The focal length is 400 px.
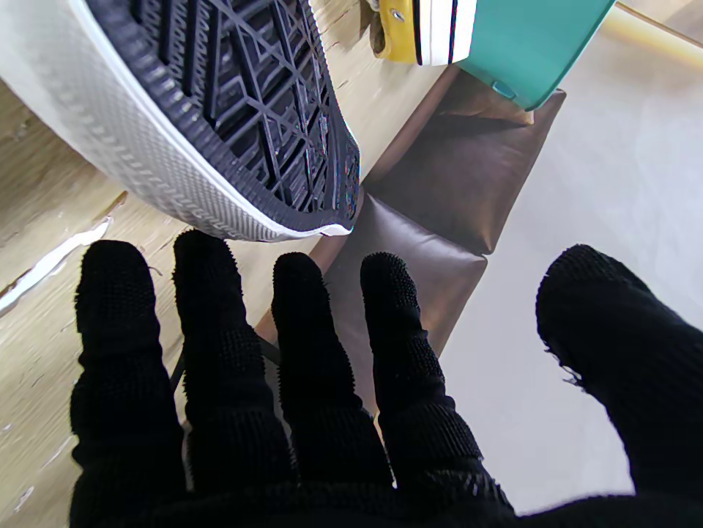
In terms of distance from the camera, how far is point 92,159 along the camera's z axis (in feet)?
0.264

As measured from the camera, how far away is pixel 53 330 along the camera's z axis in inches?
6.26

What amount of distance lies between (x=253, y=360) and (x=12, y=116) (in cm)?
9.0

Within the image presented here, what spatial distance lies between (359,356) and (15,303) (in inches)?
16.22

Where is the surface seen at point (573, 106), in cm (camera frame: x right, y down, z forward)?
(35.9, -25.7, 67.6)

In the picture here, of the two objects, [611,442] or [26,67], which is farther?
[611,442]

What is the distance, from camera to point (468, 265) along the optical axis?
569mm

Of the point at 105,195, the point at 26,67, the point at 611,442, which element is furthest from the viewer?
the point at 611,442

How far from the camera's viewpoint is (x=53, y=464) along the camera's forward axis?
222mm

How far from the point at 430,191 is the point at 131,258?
54.9 cm

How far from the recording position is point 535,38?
36.3cm

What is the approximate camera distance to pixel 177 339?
0.279 meters

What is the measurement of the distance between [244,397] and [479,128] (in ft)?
2.139

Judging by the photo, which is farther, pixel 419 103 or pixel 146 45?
pixel 419 103

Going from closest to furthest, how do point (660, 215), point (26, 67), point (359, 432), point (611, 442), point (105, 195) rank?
point (26, 67)
point (359, 432)
point (105, 195)
point (611, 442)
point (660, 215)

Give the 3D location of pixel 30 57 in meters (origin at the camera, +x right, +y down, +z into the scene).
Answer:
(-0.053, -0.034, 0.061)

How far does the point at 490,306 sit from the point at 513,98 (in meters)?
0.263

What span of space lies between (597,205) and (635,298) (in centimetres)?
64.0

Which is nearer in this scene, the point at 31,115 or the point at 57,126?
the point at 57,126

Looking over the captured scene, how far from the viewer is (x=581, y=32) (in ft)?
1.144

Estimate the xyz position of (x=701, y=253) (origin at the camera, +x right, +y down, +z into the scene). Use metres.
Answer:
(0.501, -0.015, 0.606)

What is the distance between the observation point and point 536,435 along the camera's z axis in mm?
494

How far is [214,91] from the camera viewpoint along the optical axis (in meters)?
0.083
